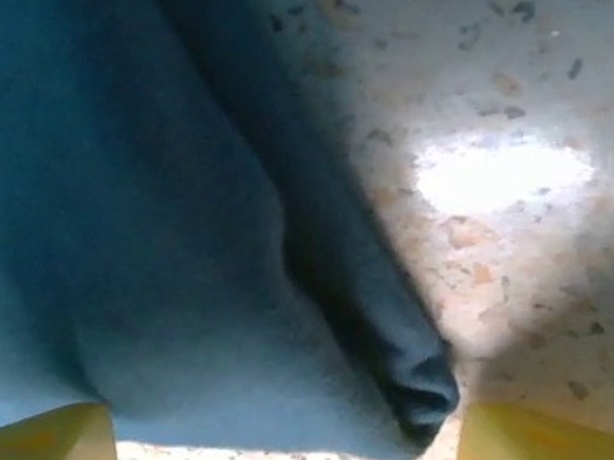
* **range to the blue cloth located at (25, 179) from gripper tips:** 4.8 cm
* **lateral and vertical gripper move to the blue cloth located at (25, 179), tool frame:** left: 3.3 cm, up: 3.5 cm
